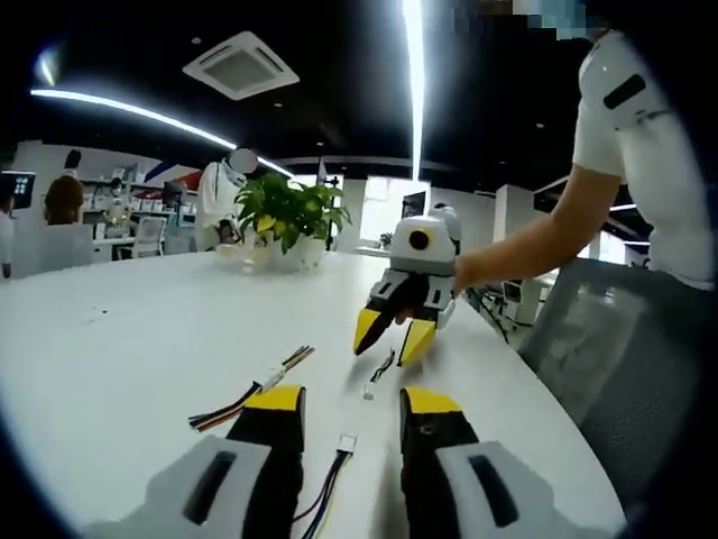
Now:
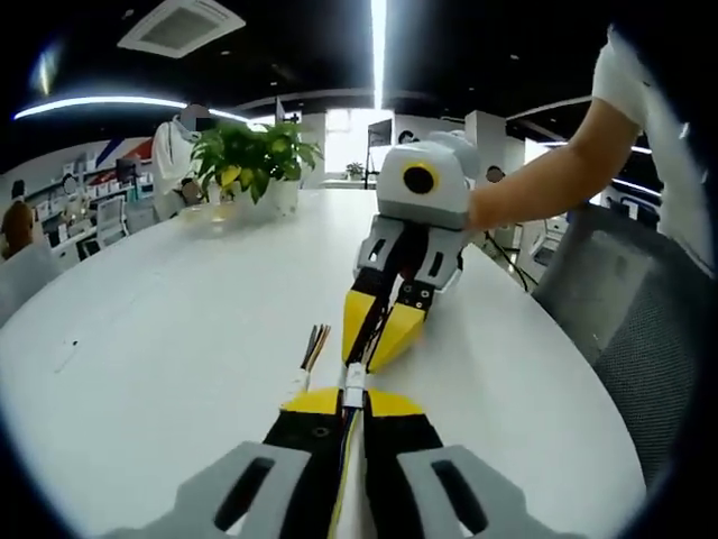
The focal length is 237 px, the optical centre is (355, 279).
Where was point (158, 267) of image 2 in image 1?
[190, 284]
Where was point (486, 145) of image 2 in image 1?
[514, 218]
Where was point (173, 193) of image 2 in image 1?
[212, 229]
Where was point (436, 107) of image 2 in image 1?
[470, 181]
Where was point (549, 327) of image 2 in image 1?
[524, 376]
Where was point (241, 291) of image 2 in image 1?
[255, 315]
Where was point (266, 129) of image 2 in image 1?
[302, 188]
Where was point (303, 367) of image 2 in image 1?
[283, 364]
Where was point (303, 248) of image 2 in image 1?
[316, 296]
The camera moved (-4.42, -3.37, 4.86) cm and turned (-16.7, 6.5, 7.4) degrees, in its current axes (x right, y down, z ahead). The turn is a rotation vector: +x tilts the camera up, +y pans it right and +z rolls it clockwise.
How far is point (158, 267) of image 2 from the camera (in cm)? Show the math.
Match in image 1: (190, 284)
Lens distortion: too large to triangulate
Depth ≈ 32.9 cm
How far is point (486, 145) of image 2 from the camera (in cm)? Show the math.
Match in image 1: (514, 218)
Lens distortion: too large to triangulate
Depth ≈ 380.4 cm
